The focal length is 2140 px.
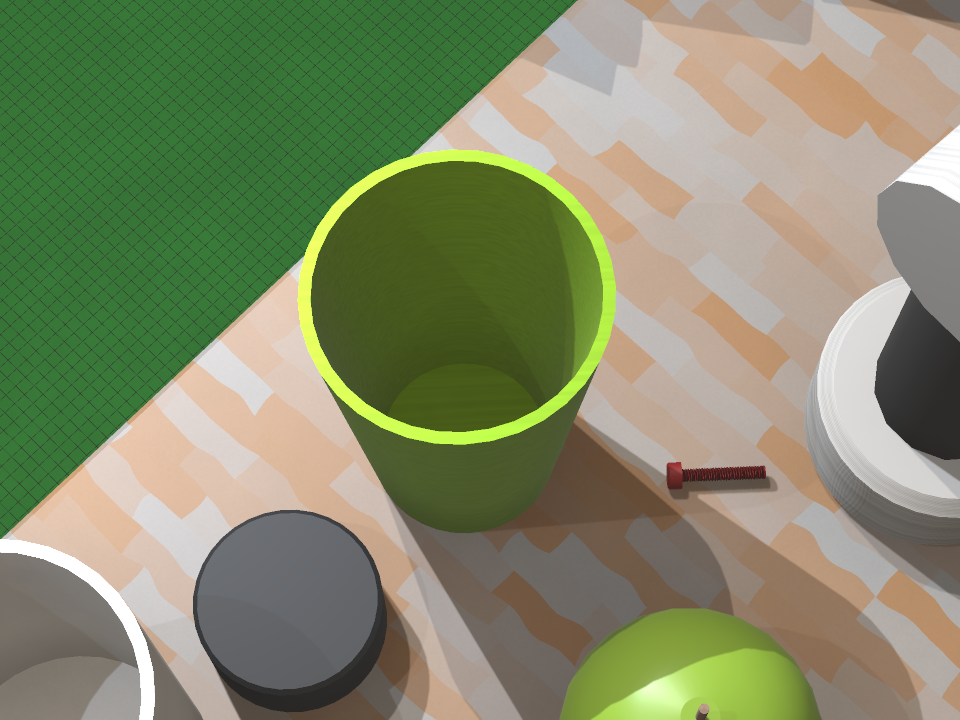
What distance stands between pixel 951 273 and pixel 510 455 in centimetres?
11.5

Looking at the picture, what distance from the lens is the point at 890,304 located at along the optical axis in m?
0.583

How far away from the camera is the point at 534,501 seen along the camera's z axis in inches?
23.66

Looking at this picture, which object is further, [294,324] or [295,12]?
[295,12]

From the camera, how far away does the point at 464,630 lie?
589 millimetres

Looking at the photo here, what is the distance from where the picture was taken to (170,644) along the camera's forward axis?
0.588 metres

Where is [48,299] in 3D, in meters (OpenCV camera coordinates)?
(-0.295, -0.041, 1.462)

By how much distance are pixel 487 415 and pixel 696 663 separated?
113mm

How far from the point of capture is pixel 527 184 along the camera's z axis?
513mm

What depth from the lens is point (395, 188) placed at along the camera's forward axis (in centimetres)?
51.7

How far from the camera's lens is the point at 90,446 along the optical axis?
1425 millimetres

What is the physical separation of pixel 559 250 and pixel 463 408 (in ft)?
0.303

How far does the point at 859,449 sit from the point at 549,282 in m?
0.097

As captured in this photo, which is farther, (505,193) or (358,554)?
(358,554)

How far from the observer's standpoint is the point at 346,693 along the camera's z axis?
0.579 m

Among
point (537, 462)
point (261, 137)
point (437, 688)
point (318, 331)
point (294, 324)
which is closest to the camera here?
point (318, 331)

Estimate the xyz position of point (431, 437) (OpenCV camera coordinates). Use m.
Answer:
(-0.011, 0.018, 0.488)
